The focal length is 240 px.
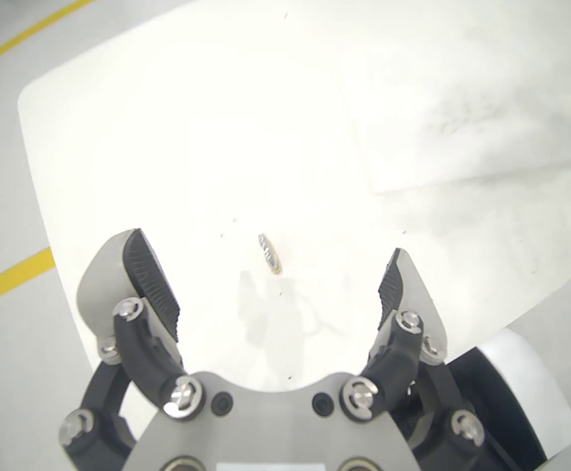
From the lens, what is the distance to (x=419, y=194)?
29.3 centimetres

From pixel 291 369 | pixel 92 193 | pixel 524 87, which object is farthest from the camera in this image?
pixel 524 87

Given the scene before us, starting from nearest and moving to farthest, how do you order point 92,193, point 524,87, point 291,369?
point 291,369, point 92,193, point 524,87

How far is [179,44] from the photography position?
32.3cm

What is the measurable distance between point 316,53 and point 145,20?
26.1cm

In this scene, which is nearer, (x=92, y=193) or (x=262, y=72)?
(x=92, y=193)

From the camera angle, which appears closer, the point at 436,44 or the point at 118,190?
the point at 118,190

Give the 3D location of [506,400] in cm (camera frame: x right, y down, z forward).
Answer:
(26.3, 19.5, 26.5)

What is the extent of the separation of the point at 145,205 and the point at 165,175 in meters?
0.045

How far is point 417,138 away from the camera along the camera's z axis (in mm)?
302

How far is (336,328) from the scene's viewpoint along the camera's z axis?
0.891 ft

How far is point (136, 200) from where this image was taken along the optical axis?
0.289m

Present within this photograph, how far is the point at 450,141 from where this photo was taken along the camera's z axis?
0.301 meters

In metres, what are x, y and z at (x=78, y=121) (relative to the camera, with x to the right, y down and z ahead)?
(-0.283, -0.156, 0.303)

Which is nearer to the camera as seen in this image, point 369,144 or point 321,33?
point 369,144

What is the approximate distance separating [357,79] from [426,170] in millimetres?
149

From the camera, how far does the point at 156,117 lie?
12.00 inches

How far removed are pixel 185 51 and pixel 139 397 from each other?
0.449 metres

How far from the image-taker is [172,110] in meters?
0.307

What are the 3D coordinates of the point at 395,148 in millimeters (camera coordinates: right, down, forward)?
(137, -109, 300)

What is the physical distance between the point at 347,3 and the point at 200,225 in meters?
0.383

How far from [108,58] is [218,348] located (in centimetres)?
42.7

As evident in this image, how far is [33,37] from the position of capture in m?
0.325
